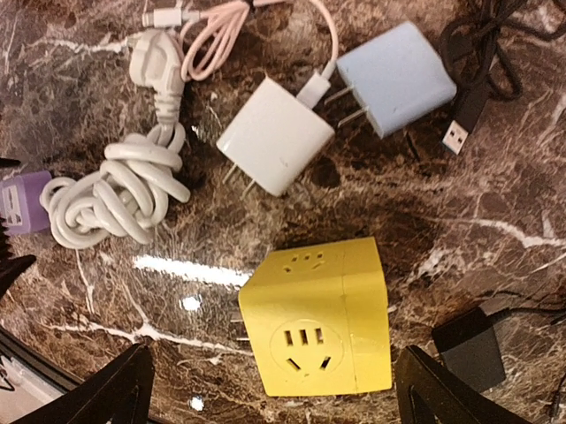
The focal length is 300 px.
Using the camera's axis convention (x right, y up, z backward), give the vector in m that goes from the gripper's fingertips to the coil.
(-0.088, 0.064, -0.057)
